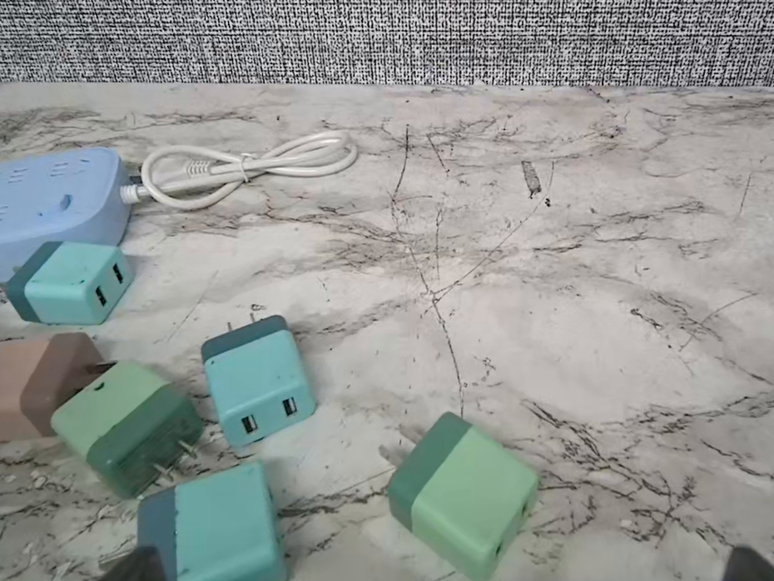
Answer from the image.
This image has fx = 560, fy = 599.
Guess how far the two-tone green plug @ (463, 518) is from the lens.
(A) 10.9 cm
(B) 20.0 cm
(B)
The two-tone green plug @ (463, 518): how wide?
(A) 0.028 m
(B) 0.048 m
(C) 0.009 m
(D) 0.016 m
(B)
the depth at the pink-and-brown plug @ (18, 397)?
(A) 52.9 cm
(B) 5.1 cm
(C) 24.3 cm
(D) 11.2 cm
(C)
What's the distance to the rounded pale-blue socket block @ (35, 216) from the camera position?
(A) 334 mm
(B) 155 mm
(A)
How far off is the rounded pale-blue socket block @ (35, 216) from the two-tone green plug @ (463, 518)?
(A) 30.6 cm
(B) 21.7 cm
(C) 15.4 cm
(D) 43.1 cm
(A)
